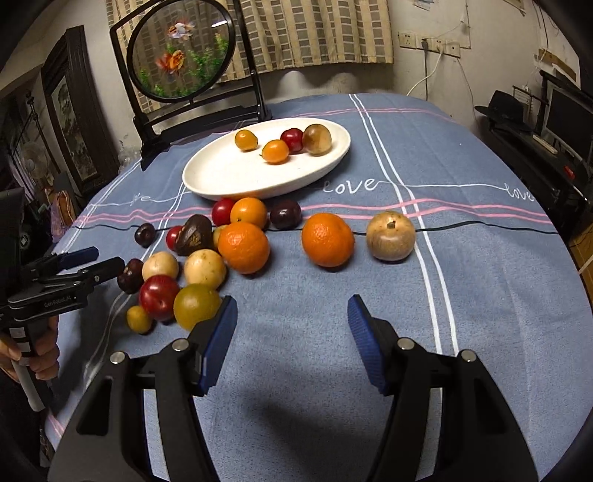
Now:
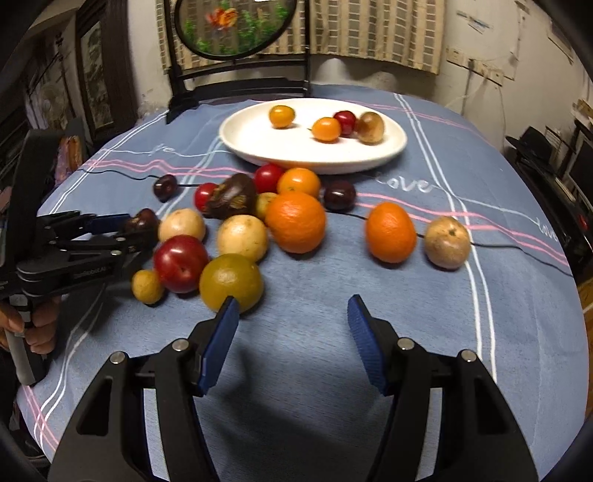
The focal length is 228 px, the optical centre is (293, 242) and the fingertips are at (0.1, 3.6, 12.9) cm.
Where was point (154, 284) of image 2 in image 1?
[143, 316]
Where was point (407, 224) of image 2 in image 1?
[339, 229]
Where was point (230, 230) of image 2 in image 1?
[191, 265]
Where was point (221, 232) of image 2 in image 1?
[186, 267]
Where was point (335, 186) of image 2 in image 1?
[280, 206]
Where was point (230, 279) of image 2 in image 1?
[193, 304]
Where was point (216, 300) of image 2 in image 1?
[187, 323]
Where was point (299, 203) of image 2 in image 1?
[239, 232]
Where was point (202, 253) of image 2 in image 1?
[175, 287]
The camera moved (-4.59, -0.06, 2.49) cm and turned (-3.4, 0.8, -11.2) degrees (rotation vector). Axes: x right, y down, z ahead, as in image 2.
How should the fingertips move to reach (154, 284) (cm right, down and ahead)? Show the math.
In image 1: (143, 316)
Lens distortion: too large to triangulate
Depth by eye ≈ 13.6 cm
Right of the camera ≈ -9.7 cm
Down from the camera ≈ 2.9 cm
From the fingertips = (right, down, depth) - fingertips = (-9.7, 2.9, 13.6) - (0.1, 3.6, 12.9) = (-9.8, -0.7, 0.7) cm
Between the fingers? no
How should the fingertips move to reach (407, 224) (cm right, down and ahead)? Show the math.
In image 1: (339, 229)
Lens distortion: too large to triangulate
Depth by eye ≈ 14.3 cm
Right of the camera ≈ 7.9 cm
Down from the camera ≈ -1.2 cm
From the fingertips = (right, down, depth) - fingertips = (7.9, -1.2, 14.3) - (0.1, 3.6, 12.9) = (7.8, -4.8, 1.4) cm
Between the fingers? no
